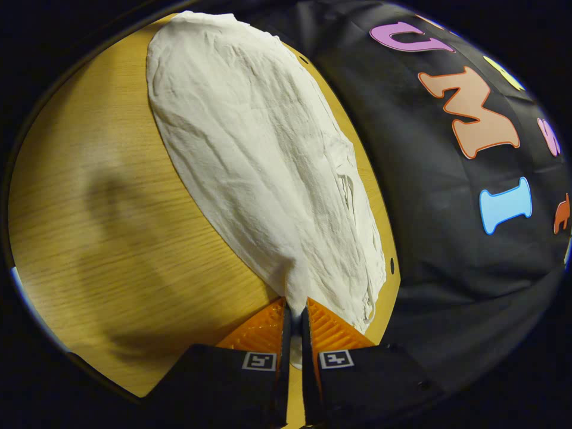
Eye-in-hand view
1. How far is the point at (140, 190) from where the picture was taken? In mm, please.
79 mm
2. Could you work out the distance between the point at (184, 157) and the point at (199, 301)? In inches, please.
3.8 in
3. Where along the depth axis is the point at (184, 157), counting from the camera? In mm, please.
100 mm
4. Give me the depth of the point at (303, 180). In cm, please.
18.5 cm
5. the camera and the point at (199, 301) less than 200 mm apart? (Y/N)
Y
